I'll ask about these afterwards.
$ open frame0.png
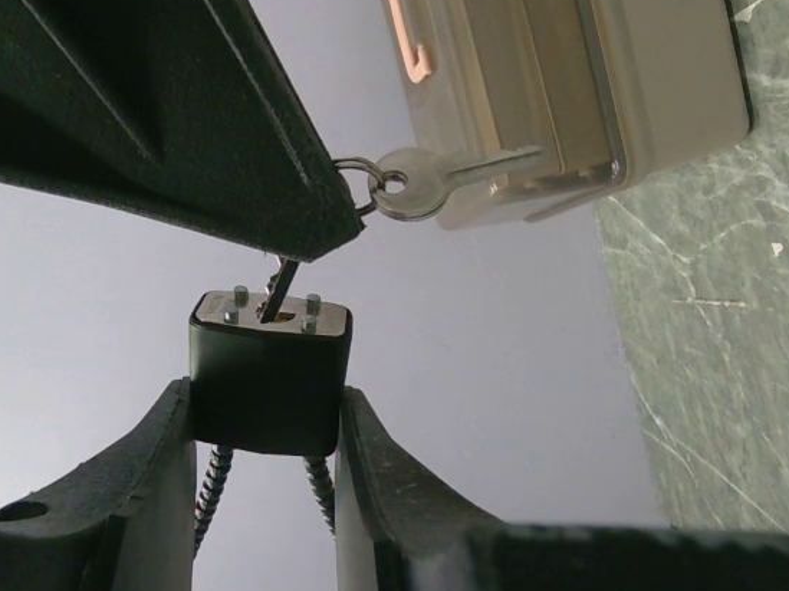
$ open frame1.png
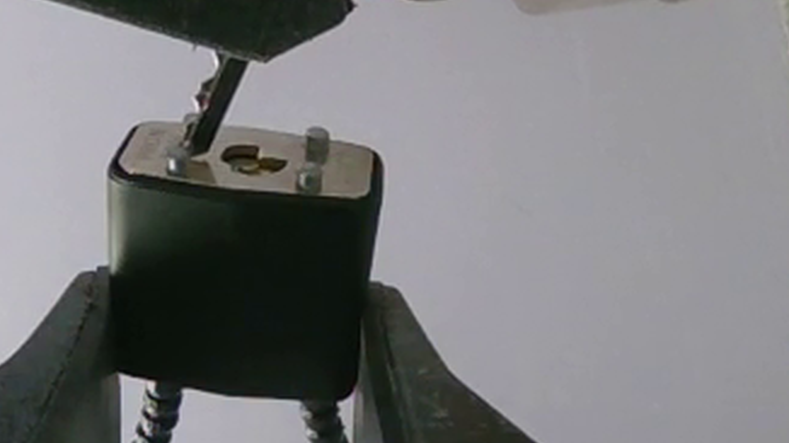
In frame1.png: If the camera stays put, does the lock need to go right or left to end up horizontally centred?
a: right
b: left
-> a
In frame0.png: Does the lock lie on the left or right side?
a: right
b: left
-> b
